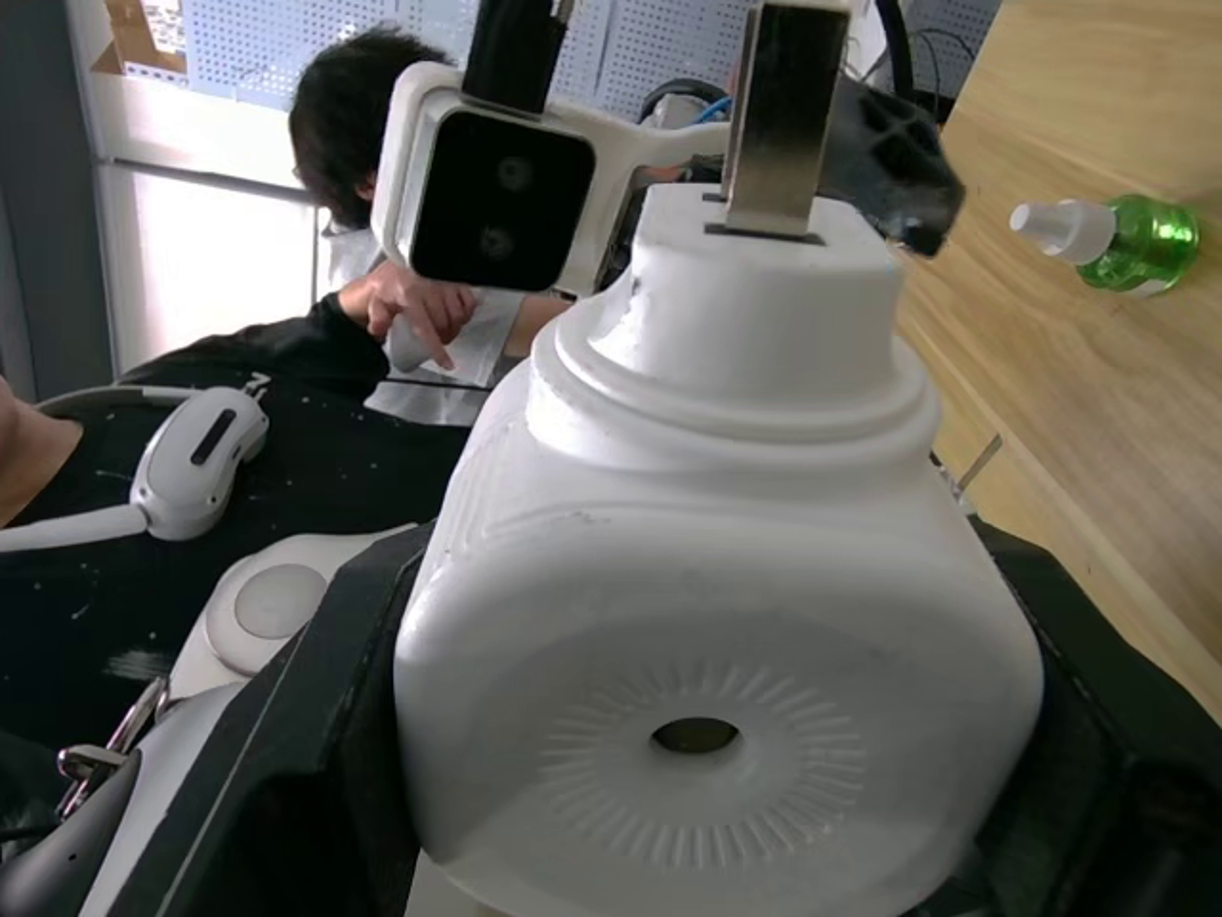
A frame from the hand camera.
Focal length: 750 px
What's the end-to-end length of the white cap? Tell me briefly. -> Somewhere around 0.045 m.
Determine the physical width of the white cap. Tell me briefly. -> Roughly 0.025 m.
Can the hand, opened 0.024 m, get around the bottle seen at x=1135, y=243? (Y/N) -> N
Could you tell me how far apart the white cap seen at x=1072, y=230 and the bottle seen at x=1135, y=243 really are? Tell me briefly. -> About 0.030 m apart.
